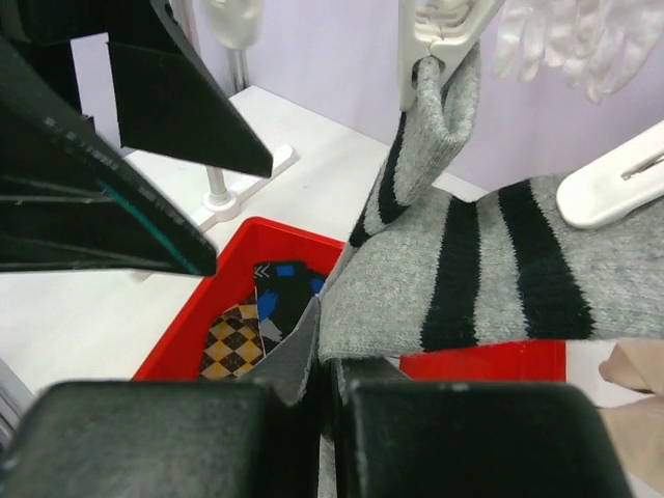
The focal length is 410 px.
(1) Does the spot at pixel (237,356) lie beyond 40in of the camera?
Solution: No.
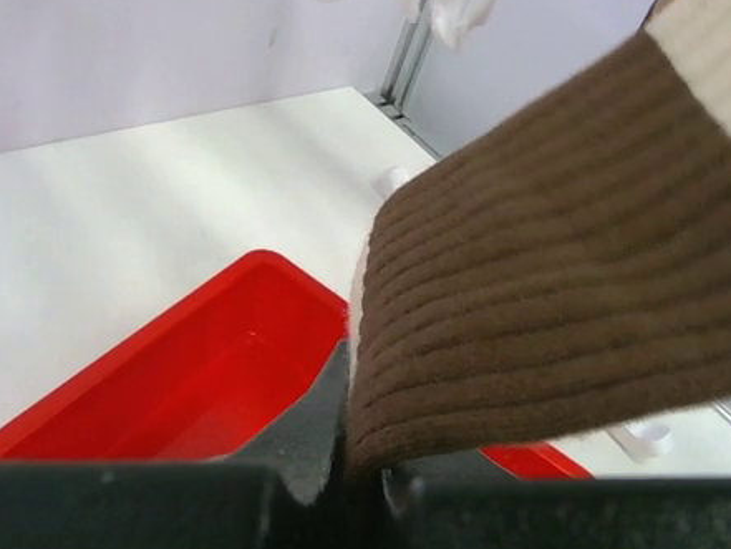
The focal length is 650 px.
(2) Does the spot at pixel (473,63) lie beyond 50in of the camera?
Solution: No.
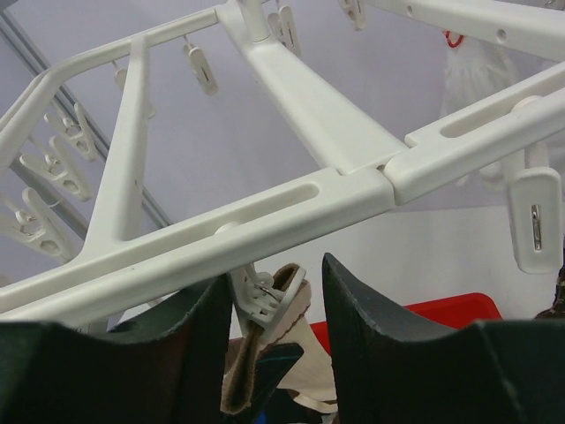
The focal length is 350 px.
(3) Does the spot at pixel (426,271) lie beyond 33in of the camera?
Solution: No.
